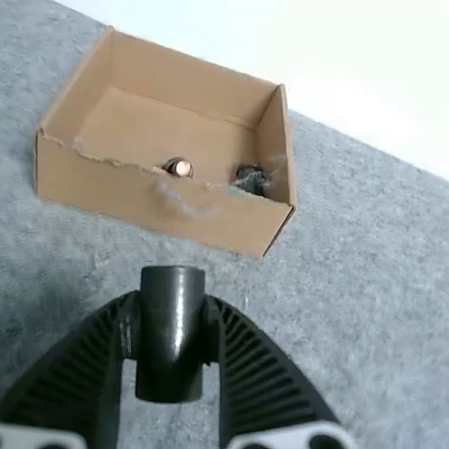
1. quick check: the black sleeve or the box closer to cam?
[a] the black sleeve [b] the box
[a] the black sleeve
